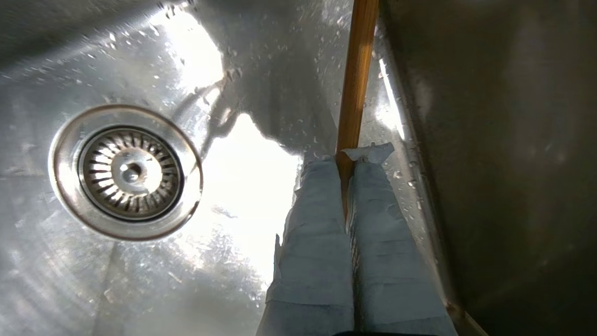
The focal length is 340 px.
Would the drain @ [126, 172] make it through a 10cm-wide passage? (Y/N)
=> N.
